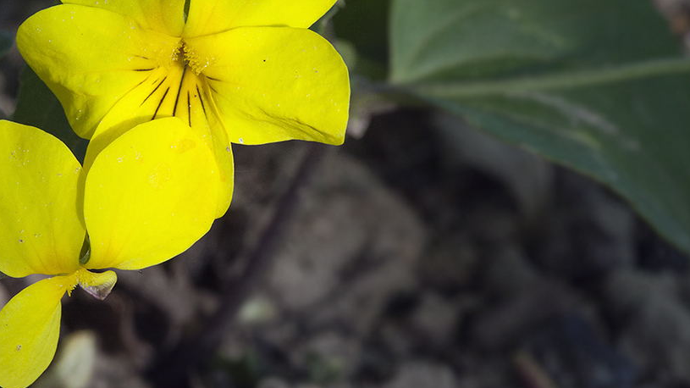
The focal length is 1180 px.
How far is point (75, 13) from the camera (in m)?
0.07
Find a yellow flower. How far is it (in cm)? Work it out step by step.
Position in the image: (196, 36)
Opposite edges: (18, 36), (332, 46)
Size in the image = √((332 − 18)² + (46 − 36)²) = 314 px
Physical size ≈ 1.8 cm
Depth = focal length × physical size ÷ size in the image = 1180 × 1.8 ÷ 314 = 6.8 cm
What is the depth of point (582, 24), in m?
0.10
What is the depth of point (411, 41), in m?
0.10
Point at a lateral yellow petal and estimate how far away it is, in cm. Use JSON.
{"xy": [91, 58], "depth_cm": 6.9}
